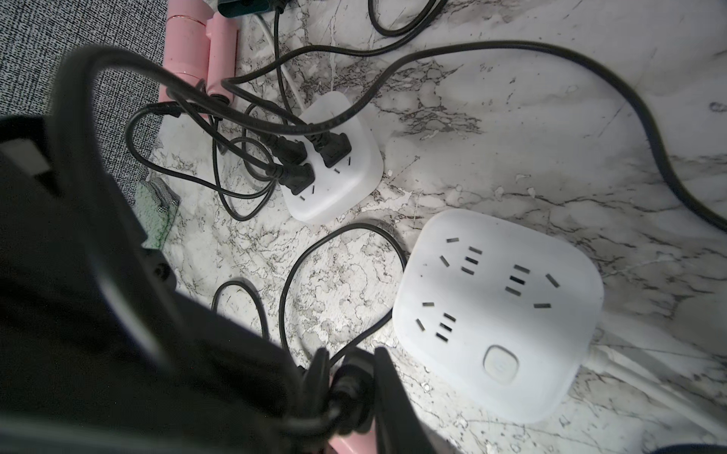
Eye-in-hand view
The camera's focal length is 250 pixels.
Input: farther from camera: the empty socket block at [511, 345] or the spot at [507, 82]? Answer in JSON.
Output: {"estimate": "spot at [507, 82]"}
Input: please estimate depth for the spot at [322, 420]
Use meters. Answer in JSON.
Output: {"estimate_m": 0.067}
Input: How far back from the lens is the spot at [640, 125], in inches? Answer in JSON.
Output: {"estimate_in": 5.9}
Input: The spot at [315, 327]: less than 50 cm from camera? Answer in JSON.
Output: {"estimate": true}
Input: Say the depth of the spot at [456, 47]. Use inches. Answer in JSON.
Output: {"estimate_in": 8.2}
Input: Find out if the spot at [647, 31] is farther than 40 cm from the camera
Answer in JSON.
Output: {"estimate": false}
